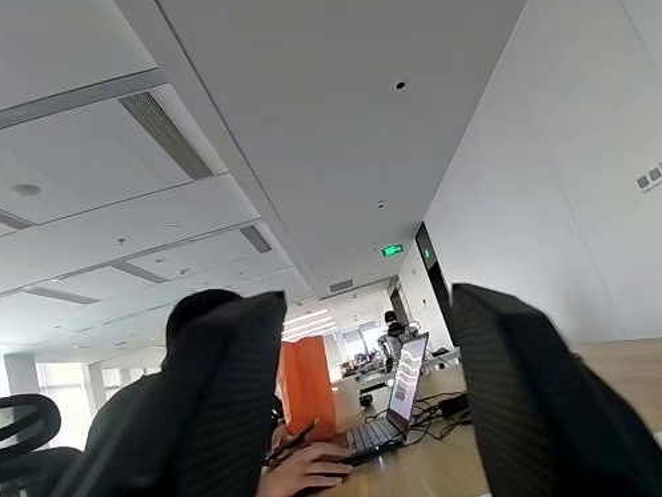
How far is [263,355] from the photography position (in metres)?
0.084

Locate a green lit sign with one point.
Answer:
(394, 248)

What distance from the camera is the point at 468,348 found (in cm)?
8.4

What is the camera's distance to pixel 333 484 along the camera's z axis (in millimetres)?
722

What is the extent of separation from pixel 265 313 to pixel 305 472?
0.789m

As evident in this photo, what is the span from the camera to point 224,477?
0.209 feet

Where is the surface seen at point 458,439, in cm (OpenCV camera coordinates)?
(26.1, 38.8, 78.4)

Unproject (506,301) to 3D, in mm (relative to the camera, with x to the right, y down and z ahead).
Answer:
(34, 10, 76)

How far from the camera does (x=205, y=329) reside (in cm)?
7.3

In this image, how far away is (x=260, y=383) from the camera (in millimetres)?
81

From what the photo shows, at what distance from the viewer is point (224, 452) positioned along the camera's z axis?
0.064 metres

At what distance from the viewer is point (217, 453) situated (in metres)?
0.063
